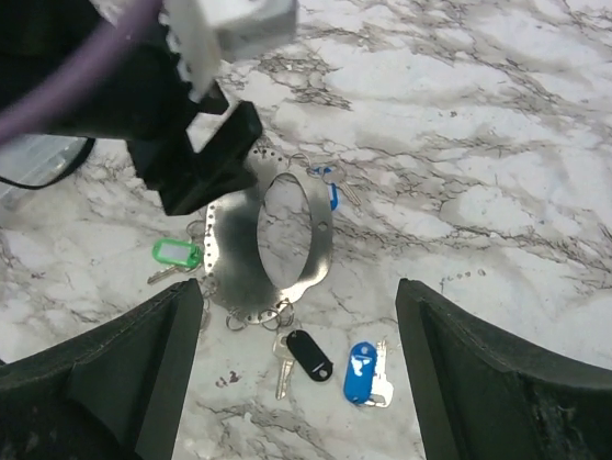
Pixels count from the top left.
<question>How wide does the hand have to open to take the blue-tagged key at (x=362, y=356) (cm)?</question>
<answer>2.2</answer>
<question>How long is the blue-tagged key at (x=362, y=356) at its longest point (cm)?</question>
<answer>4.9</answer>
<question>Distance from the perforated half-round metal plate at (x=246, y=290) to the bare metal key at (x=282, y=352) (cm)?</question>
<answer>6.5</answer>
